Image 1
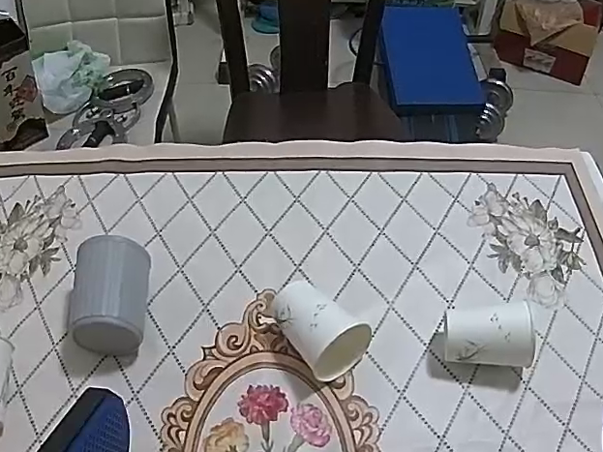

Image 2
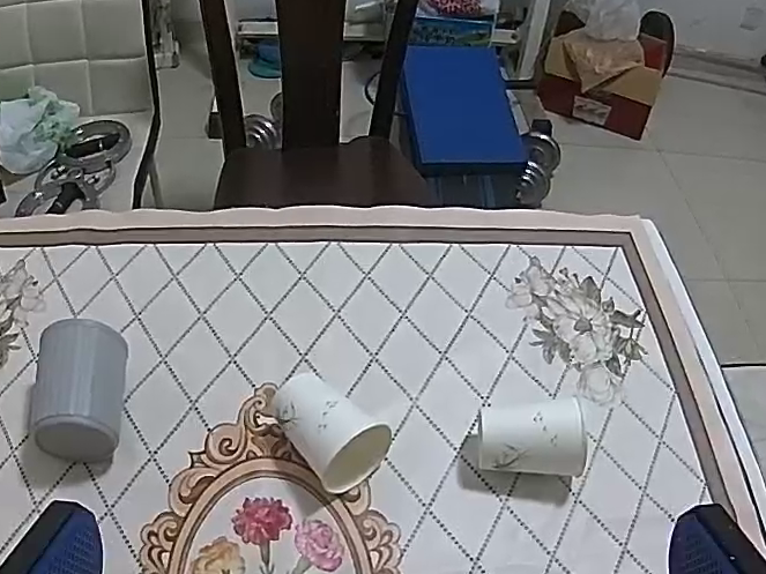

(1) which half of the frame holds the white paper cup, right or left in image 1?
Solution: right
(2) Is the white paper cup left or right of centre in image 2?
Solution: right
